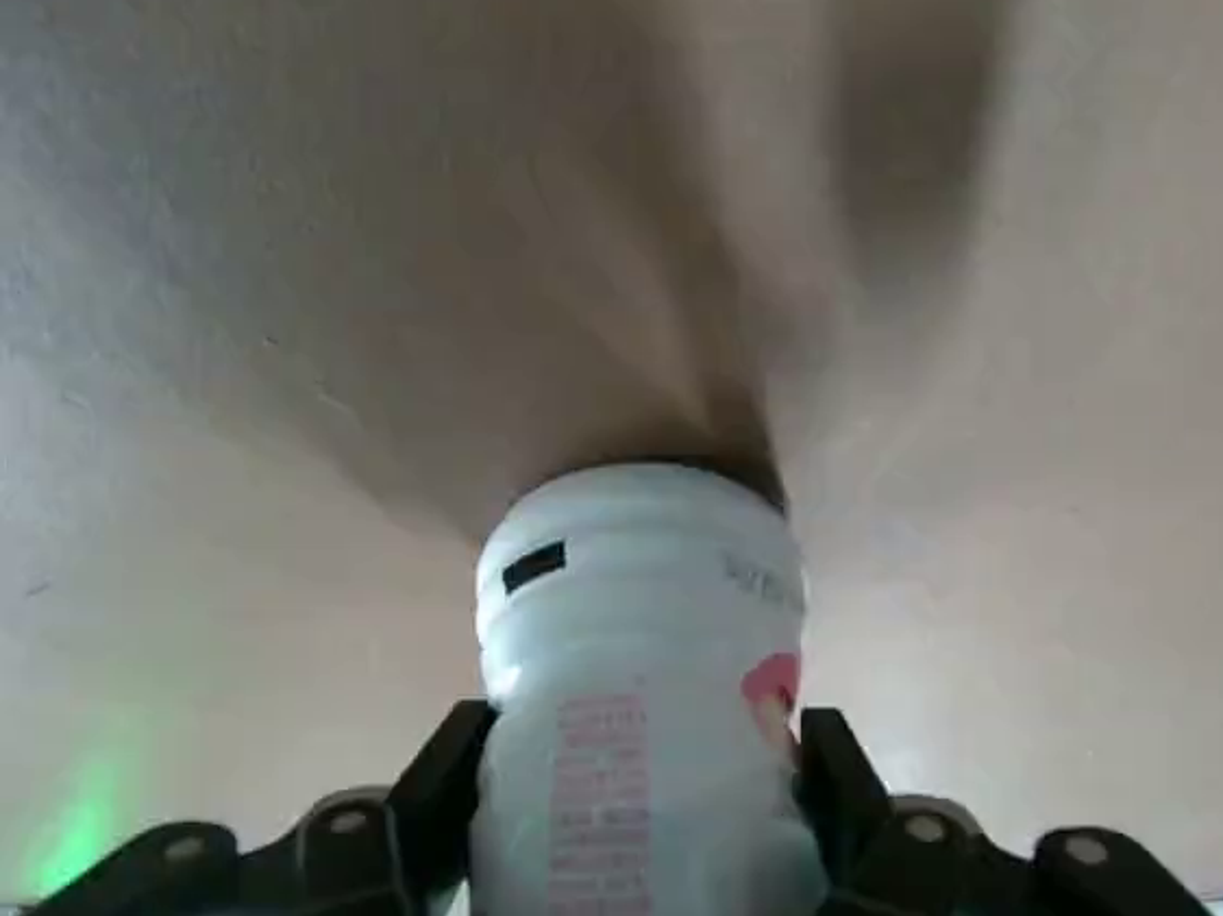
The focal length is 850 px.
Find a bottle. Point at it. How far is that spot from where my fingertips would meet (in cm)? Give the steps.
Where the fingertips would meet: pixel (655, 736), depth ≈ 15.6 cm
Bottle: pixel (640, 840), depth ≈ 10.6 cm
Forward = object depth − fingertip depth = 10.6 − 15.6 = -5.0 cm
Right of the fingertips ≈ 0.1 cm
Down from the fingertips ≈ -0.3 cm
Straight-line distance = √(forward² + right² + down²) = √((-5.0)² + 0.1² + (-0.3)²) = 5.0 cm
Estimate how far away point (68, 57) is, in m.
0.086
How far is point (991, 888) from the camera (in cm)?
9.9
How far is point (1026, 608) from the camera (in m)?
0.206
